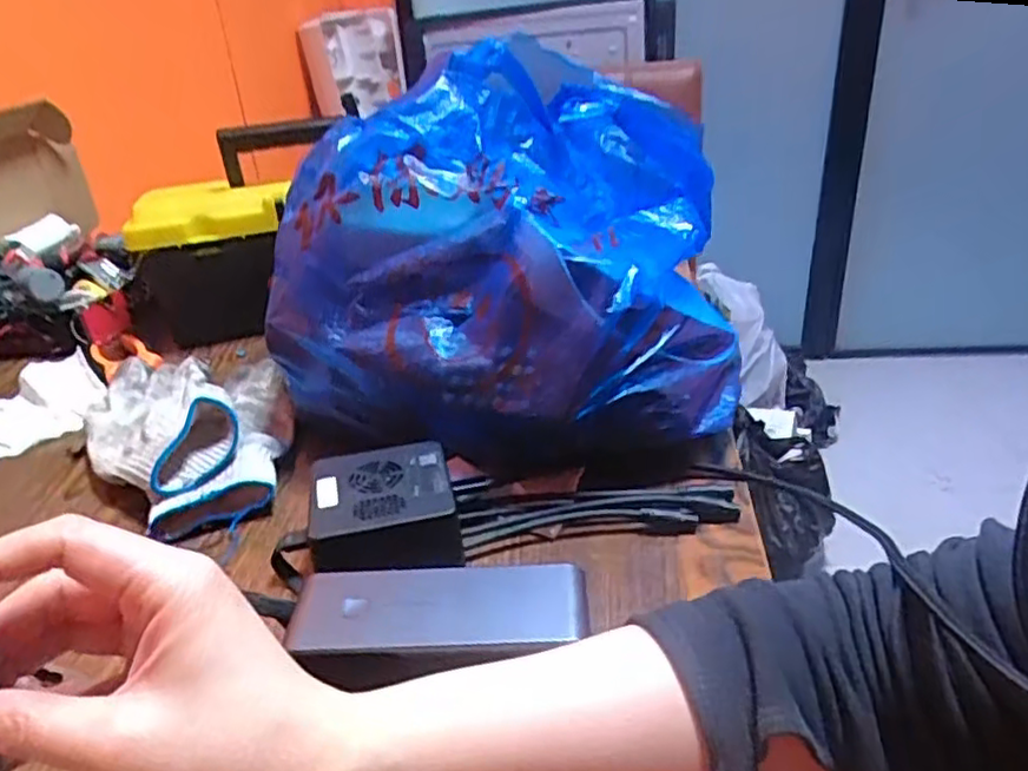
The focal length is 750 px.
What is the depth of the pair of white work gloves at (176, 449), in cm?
52.3
